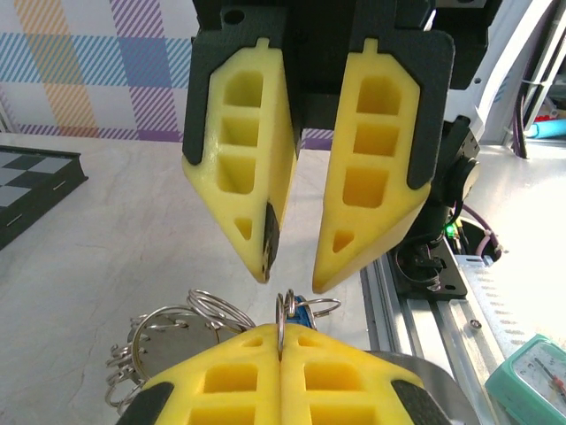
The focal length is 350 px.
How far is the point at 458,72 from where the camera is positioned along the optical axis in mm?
119

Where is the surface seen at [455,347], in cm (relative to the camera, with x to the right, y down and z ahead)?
(15.8, 11.9, 30.6)

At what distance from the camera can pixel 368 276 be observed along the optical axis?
377mm

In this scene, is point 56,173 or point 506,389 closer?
point 506,389

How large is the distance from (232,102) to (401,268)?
1.038ft

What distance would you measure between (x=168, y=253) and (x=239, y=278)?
3.62 inches

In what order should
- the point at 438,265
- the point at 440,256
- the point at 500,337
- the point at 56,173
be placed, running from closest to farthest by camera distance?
the point at 500,337 < the point at 438,265 < the point at 440,256 < the point at 56,173

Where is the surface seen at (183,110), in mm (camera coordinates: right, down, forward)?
(-189, -206, 691)

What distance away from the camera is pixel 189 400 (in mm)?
59

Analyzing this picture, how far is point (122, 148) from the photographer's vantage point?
618 mm

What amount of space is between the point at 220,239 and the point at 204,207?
0.237 ft

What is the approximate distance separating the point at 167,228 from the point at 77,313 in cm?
14.2

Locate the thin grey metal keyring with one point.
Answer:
[280, 319]

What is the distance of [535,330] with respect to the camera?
1.058ft

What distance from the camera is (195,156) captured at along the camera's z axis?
9.5cm

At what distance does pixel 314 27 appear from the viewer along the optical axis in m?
0.109

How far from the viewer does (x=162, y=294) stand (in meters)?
0.349

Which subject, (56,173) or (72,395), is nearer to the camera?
(72,395)
